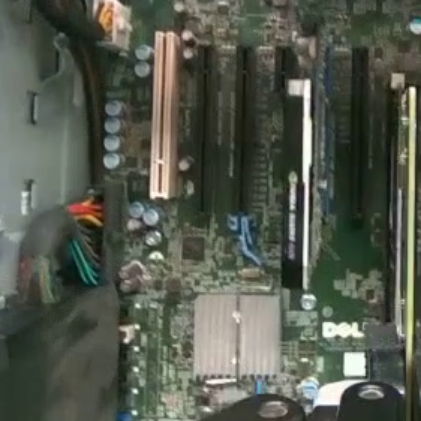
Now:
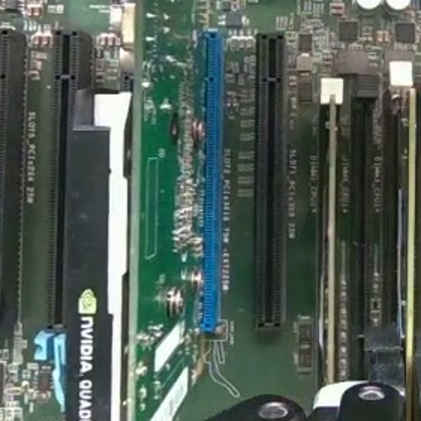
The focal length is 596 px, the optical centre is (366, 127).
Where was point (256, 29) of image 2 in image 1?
[350, 44]
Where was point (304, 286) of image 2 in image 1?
[378, 196]
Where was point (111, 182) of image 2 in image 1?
[304, 125]
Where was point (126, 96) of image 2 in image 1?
[308, 80]
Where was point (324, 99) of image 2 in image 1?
[393, 86]
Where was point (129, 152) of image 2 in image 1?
[311, 107]
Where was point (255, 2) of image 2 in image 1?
[349, 28]
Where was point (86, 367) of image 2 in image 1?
[292, 208]
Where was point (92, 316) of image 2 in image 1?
[295, 184]
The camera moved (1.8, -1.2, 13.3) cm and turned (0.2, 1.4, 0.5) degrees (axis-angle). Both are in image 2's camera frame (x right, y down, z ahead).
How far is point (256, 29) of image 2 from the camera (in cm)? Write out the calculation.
In image 1: (350, 44)
Lens distortion: small
Without the rotation = (350, 44) rotated by (-0.2, -1.4, -0.5) degrees = (335, 46)
Disparity in x = 335 − 256 = 79 px
Pixels from centre = 335 − 366 = -31 px
Depth = (focal length × move right − pixels from centre × move ahead) ÷ disparity = (596 × 1.8 − (-31) × 13.3) ÷ 79 = (1072.8 − (-412.3)) ÷ 79 = 1485.1 ÷ 79 = 18.8 cm
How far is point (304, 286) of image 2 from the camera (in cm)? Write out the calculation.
In image 1: (378, 196)
Lens distortion: small
Without the rotation = (378, 196) rotated by (-0.2, -1.4, -0.5) degrees = (364, 198)
Disparity in y = 198 − 286 = -88 px
Pixels from centre = 198 − 127 = 71 px
Depth = (focal length × move down − pixels from centre × move ahead) ÷ disparity = (596 × (-1.2) − 71 × 13.3) ÷ (-88) = (-715.2 − 944.3) ÷ (-88) = -1659.5 ÷ (-88) = 18.9 cm
